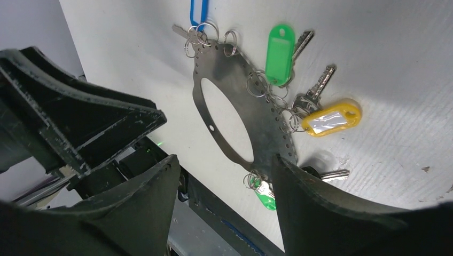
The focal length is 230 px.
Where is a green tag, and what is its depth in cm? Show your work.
Pixel: (282, 37)
Endpoints: (276, 85), (283, 24)
Span in pixels = sqrt((283 - 276)^2 + (85 - 24)^2) = 61 px
Real span ≈ 4.9 cm
Distance from the camera = focal length * real span / span in pixels = 230 * 4.9 / 61 = 18.5 cm
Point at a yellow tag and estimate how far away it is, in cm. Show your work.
Pixel: (340, 117)
Endpoints: (303, 128), (359, 111)
Span in pixels = sqrt((359 - 303)^2 + (128 - 111)^2) = 59 px
Real span ≈ 4.8 cm
Distance from the camera = focal length * real span / span in pixels = 230 * 4.8 / 59 = 18.7 cm
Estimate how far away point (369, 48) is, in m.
0.145
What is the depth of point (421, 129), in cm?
14.8
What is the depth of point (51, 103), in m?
0.167
